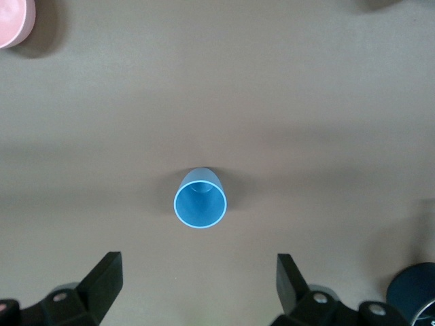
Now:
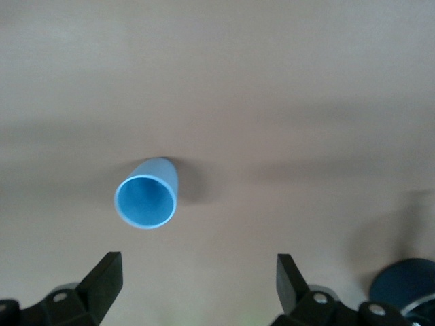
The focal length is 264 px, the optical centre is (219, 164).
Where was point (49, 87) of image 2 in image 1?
[111, 104]
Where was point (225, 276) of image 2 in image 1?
[255, 279]
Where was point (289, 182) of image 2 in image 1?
[316, 190]
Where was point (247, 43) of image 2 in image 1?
[284, 71]
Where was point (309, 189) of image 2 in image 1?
[333, 197]
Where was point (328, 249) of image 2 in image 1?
[349, 253]
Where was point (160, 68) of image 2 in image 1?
[209, 90]
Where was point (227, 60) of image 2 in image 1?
[266, 85]
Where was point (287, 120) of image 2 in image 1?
[316, 136]
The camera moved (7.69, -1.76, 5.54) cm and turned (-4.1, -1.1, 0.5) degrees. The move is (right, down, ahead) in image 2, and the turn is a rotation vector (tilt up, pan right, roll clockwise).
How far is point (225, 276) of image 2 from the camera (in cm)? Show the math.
Match in image 1: (255, 279)
Lens distortion: small
Corrected for the turn = (255, 279) rotated by (4.1, 1.1, -0.5) degrees = (260, 257)
Shift in x = 260 - 225 = 35 px
Pixels from centre = 260 - 219 = 41 px
Depth = (focal length * move right - pixels from centre * move ahead) / shift = (264 * 7.69 - 41 * 5.54) / 35 = (2030.16 - 227.14) / 35 = 1803.02 / 35 = 51.5 cm
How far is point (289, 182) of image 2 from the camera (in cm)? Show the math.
Match in image 1: (316, 190)
Lens distortion: small
Corrected for the turn = (316, 190) rotated by (4.1, 1.1, -0.5) degrees = (321, 170)
Shift in x = 321 - 289 = 32 px
Pixels from centre = 321 - 219 = 102 px
Depth = (focal length * move right - pixels from centre * move ahead) / shift = (264 * 7.69 - 102 * 5.54) / 32 = (2030.16 - 565.08) / 32 = 1465.08 / 32 = 45.8 cm
